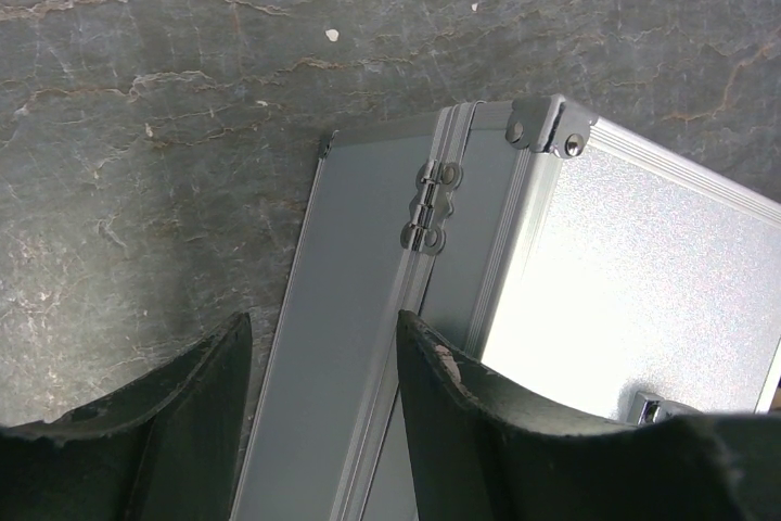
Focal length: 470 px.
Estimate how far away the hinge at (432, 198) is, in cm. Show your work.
True size ≈ 3.0 cm
Edge pixels: (419, 251), (442, 163)
Size in the image = √((442 - 419)² + (251 - 163)²) = 91 px
Depth = focal length · true size / size in the image = 470 · 3.0 / 91 = 15.5 cm
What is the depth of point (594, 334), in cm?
14.2
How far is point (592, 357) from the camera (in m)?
0.14
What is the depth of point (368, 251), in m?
0.19
